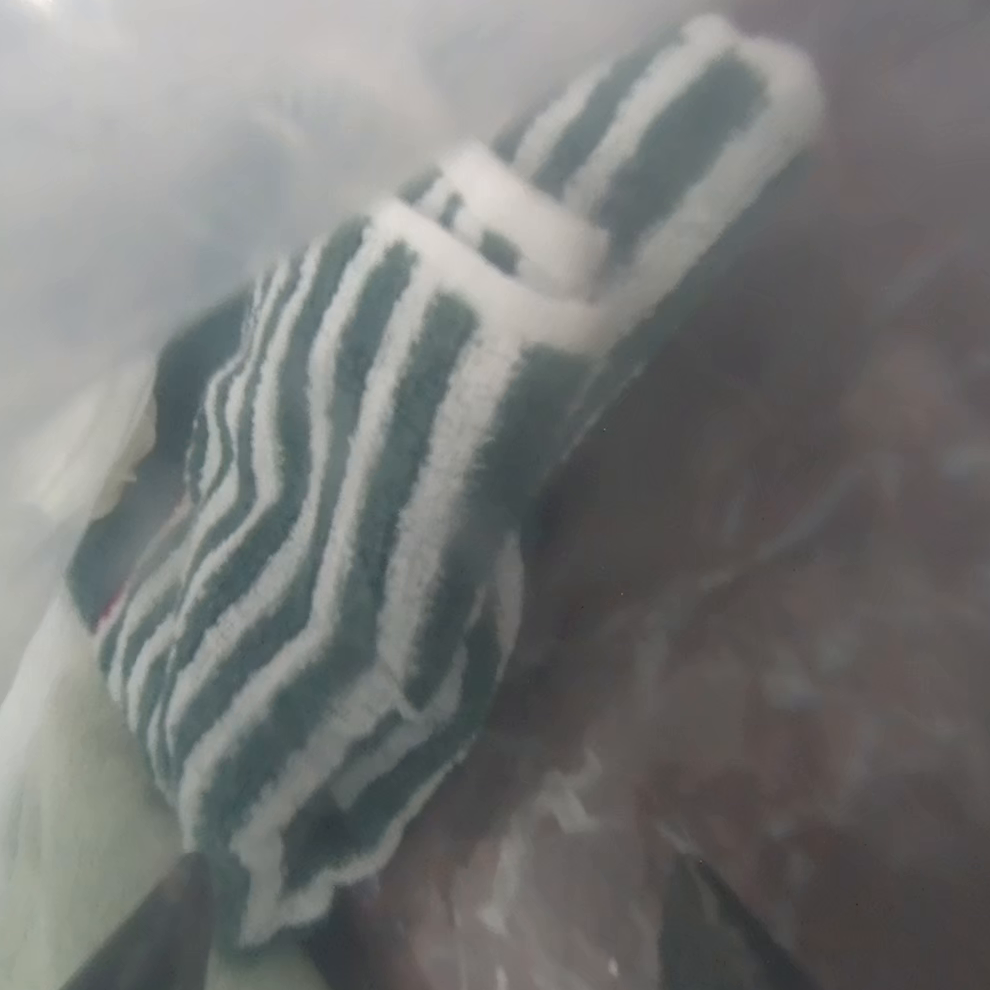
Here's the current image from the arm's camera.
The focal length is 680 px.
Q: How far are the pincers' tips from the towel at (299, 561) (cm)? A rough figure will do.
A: 5
